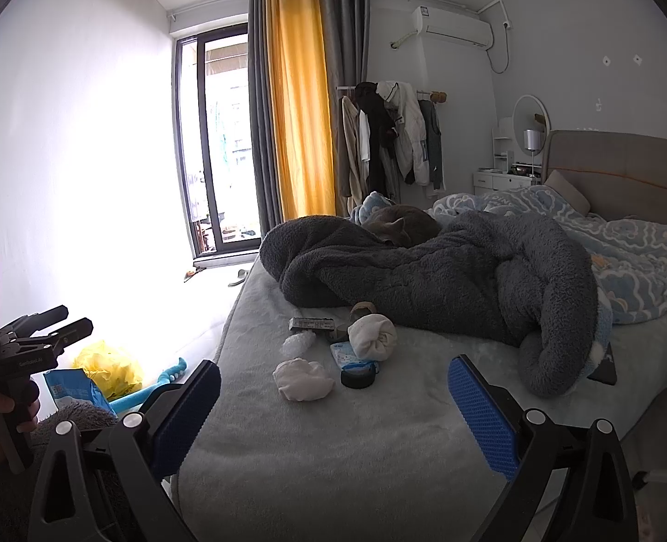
<question>At what distance from the camera does the crumpled white tissue at (303, 379) appear (cm)? No need to be exact. Number only.</question>
<answer>31</answer>
<question>At what distance from the camera does the black tape roll at (358, 377) appear (cm)? No need to be exact. Number only.</question>
<answer>35</answer>
<question>At what distance from the camera does the blue tissue pack at (348, 354) appear (cm)? No need to be exact. Number only.</question>
<answer>41</answer>
<question>At what distance from the camera does the grey bed at (334, 451) appear (cm)? No need to be exact. Number only.</question>
<answer>25</answer>
<question>At what distance from the camera does the spot at (363, 179) appear (cm)? No need to be exact. Number only.</question>
<answer>197</answer>
